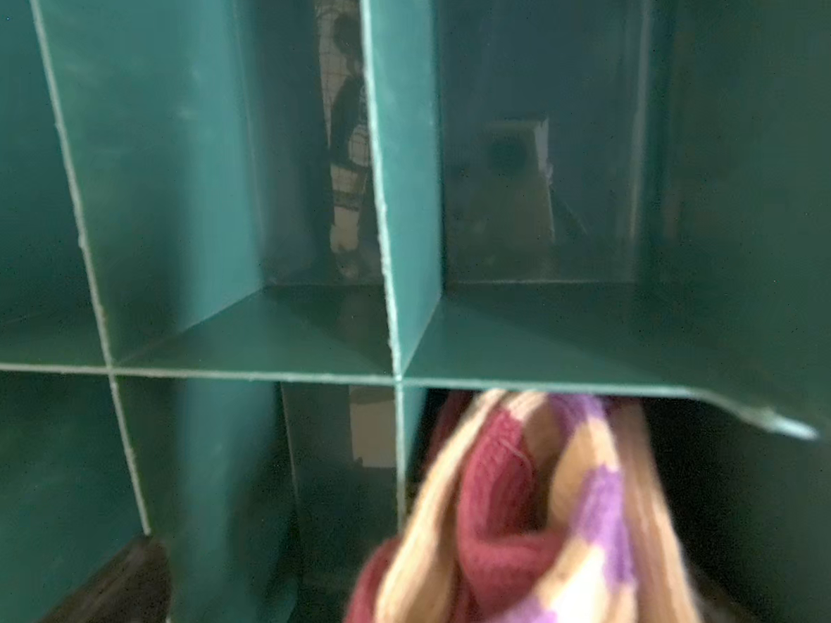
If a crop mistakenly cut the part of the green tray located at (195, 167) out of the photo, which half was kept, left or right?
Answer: right
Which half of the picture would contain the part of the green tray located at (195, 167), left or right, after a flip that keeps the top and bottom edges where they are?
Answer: right
